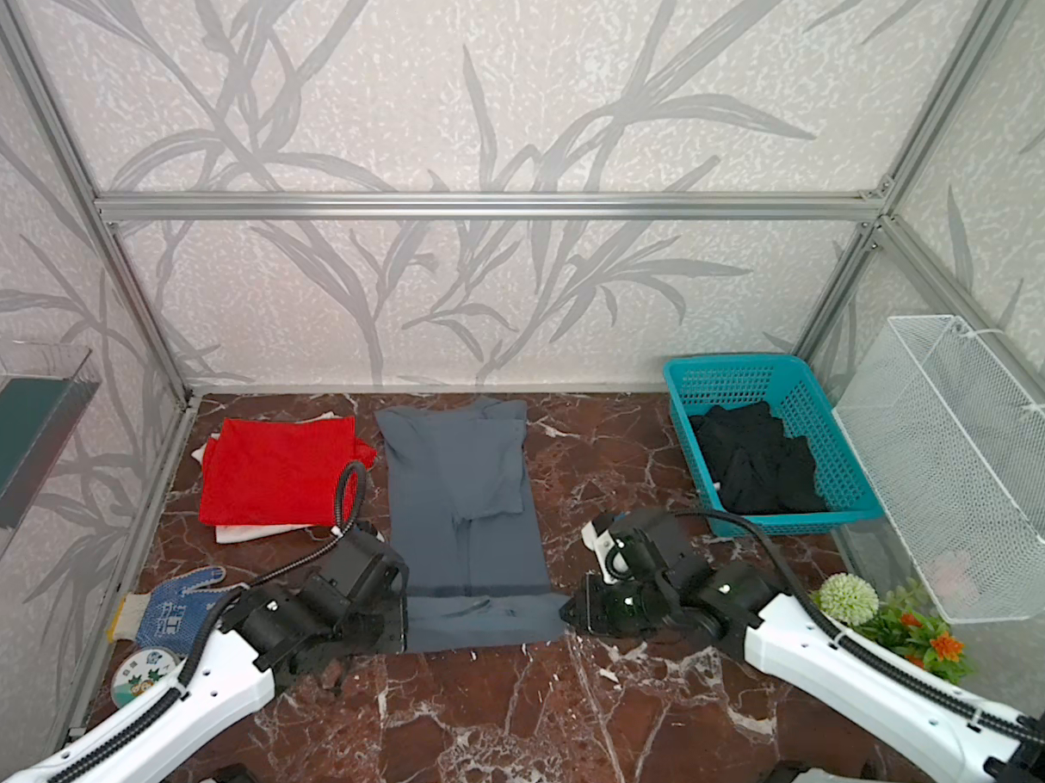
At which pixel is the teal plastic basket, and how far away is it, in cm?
(802, 403), 111.5 cm
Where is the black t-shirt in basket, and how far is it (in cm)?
(750, 457), 106.7 cm
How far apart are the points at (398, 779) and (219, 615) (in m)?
0.406
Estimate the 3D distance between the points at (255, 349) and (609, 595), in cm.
83.4
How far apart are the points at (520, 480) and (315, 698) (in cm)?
47.2
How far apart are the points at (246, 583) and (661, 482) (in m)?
0.769
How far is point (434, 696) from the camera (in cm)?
86.6
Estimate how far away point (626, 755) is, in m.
0.818
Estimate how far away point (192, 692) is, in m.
0.479
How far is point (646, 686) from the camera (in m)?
0.875
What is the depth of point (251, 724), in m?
0.846
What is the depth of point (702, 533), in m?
1.039
